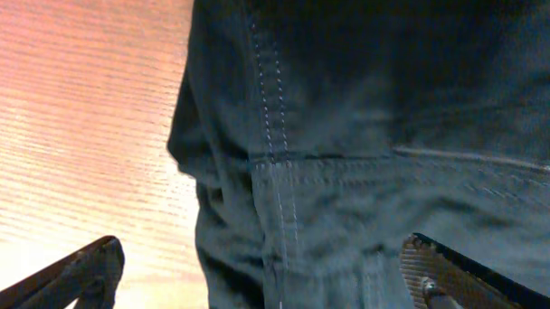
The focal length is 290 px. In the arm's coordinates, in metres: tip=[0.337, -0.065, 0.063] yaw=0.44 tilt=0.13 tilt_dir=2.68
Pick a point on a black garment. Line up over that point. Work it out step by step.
Black garment: at (360, 136)
Where the gripper would land: (269, 173)
Offset right in the picture ~ 0.045 m
Offset up in the picture ~ 0.020 m
Picture right, in the arm's axes = (cos(yaw), sin(yaw)) = (cos(0.44), sin(0.44)) = (0.905, 0.426)
Picture up, in the arm's axes = (-sin(yaw), cos(yaw)) = (-0.426, 0.905)
Move = offset right * picture right + offset up * picture up = 0.045 * (0.905, 0.426) + 0.020 * (-0.426, 0.905) = (0.032, 0.037) m
Goal = tip + move = (0.337, -0.065) + (0.032, 0.037) = (0.369, -0.028) m
Distance to move = sqrt(0.032**2 + 0.037**2) = 0.049 m
Lined up before moving (within 0.02 m)? 0.049 >= 0.02, so no
